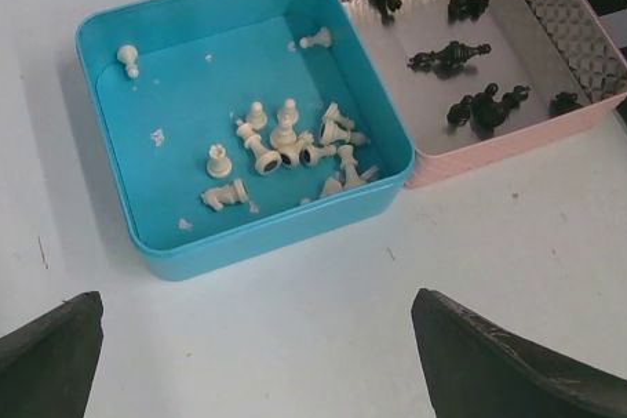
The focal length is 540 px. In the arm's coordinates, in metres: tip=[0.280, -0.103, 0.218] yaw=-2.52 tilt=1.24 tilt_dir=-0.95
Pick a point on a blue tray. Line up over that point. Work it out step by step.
Blue tray: pixel (215, 42)
Going straight down, the gripper lands at: (260, 371)
Error right in the picture: about -0.034 m
Error up in the picture: about 0.251 m
Picture right, in the arm's axes = (cos(yaw), sin(yaw)) = (cos(-2.52), sin(-2.52)) = (-0.813, -0.582)
Picture up, in the arm's axes = (-sin(yaw), cos(yaw)) = (0.582, -0.813)
Move = error right * picture right + error up * picture up = -0.034 * (-0.813, -0.582) + 0.251 * (0.582, -0.813) = (0.174, -0.184) m
Goal = tip + move = (0.280, -0.103) + (0.174, -0.184) = (0.454, -0.287) m
Length of the move = sqrt(0.174^2 + (-0.184)^2) = 0.253 m
Lined up to begin with (within 0.02 m)? 0.253 >= 0.02, so no
